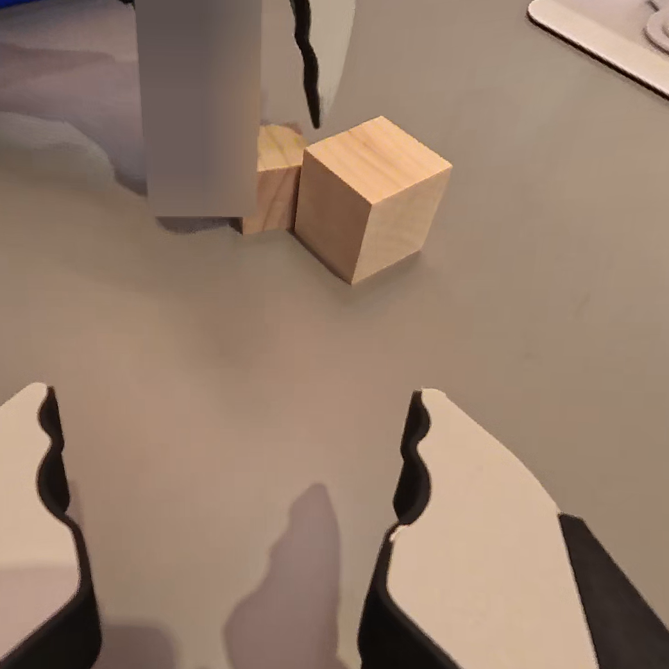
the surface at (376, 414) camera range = 9 inches
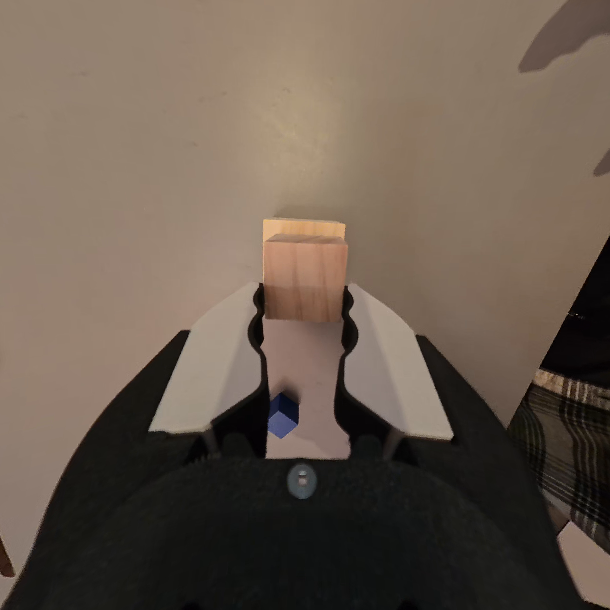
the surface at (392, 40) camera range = 6 inches
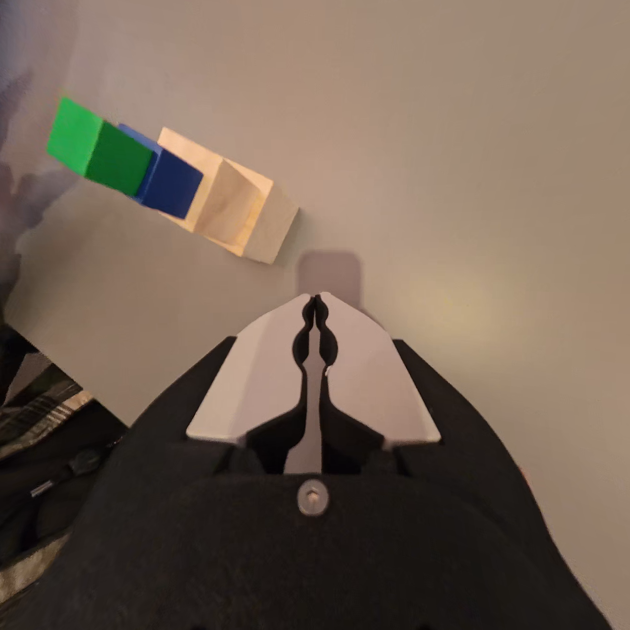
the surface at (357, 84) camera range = 7 inches
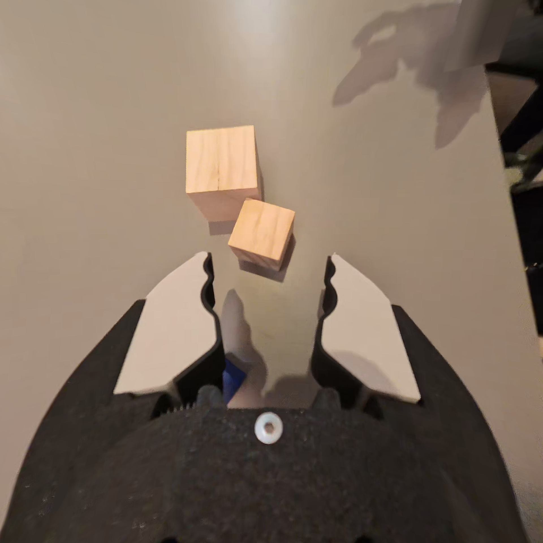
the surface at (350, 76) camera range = 9 inches
